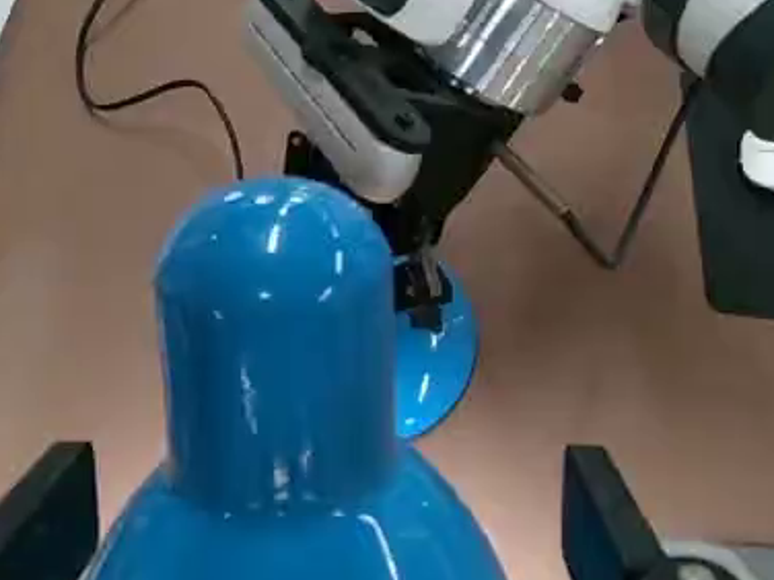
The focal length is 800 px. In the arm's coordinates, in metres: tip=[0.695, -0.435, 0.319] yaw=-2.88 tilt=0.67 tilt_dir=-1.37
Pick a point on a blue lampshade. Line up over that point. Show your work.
Blue lampshade: at (293, 548)
Going straight down, the gripper lands at: (334, 457)
Offset right in the image ≈ -0.006 m
Offset up in the image ≈ -0.019 m
Image right, in the arm's axes = (cos(yaw), sin(yaw)) = (cos(-2.88), sin(-2.88)) = (-0.966, -0.259)
Image up, in the arm's axes = (-sin(yaw), cos(yaw)) = (0.259, -0.966)
Move = offset right * image right + offset up * image up = -0.006 * (-0.966, -0.259) + (-0.019) * (0.259, -0.966) = (0.001, 0.020) m
Target = tip + move = (0.695, -0.435) + (0.001, 0.020) = (0.696, -0.415) m
Length of the move = sqrt(0.001^2 + 0.020^2) = 0.02002 m
Lined up to begin with (within 0.02 m)? 0.02002 >= 0.02, so no
